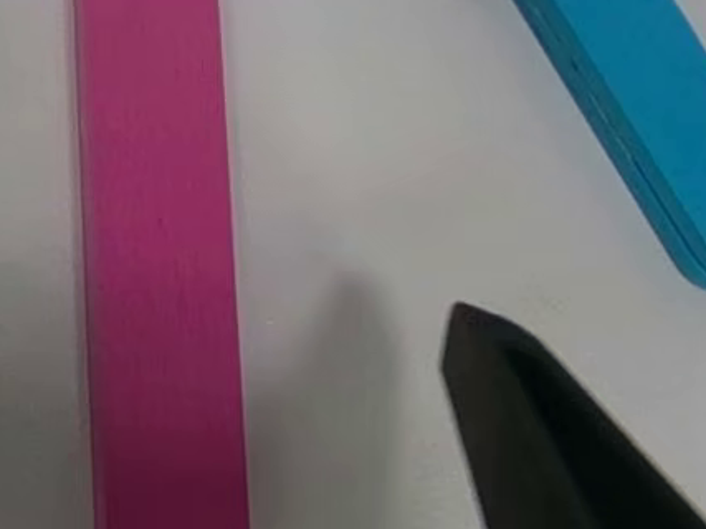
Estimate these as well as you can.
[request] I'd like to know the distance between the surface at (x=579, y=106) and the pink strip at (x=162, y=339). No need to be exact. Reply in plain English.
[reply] Measured point to point, the surface at (x=579, y=106) and the pink strip at (x=162, y=339) are 0.08m apart.
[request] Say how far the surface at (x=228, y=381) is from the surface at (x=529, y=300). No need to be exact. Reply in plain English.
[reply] Straight-line distance, the surface at (x=228, y=381) to the surface at (x=529, y=300): 0.05m.
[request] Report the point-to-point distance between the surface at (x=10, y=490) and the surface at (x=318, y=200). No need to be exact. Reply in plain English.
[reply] The surface at (x=318, y=200) lies at a distance from the surface at (x=10, y=490) of about 0.06m.
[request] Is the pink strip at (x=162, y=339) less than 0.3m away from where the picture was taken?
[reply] Yep.
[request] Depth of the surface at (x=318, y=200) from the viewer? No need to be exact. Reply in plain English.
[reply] From the lens, the surface at (x=318, y=200) is about 0.15m away.
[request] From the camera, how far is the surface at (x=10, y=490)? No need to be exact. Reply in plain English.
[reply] The camera's distance to the surface at (x=10, y=490) comes out to 0.12m.
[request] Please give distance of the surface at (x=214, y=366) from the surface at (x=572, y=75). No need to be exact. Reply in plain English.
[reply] The estimated distance from the surface at (x=572, y=75) to the surface at (x=214, y=366) is 0.07m.
